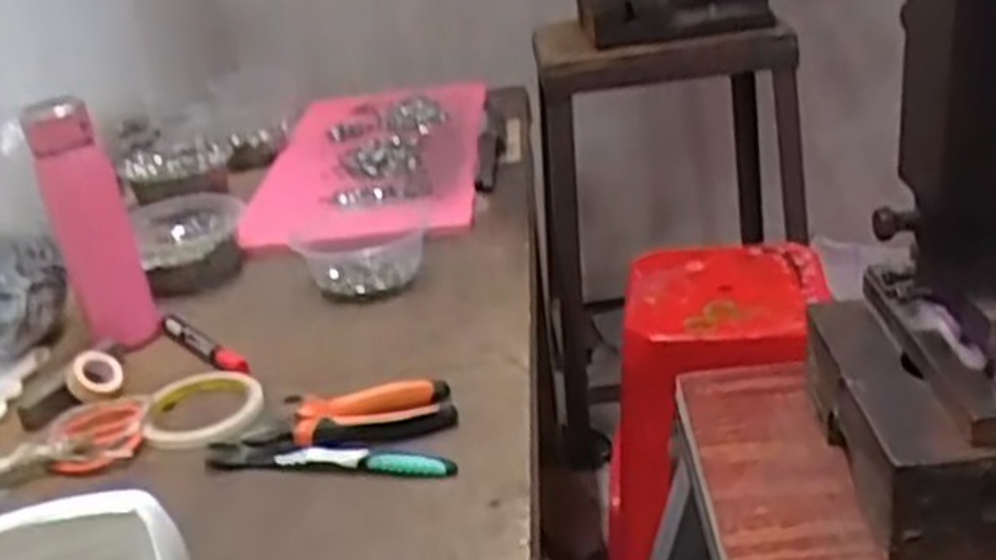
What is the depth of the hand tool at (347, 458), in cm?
72.3
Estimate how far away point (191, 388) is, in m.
0.81
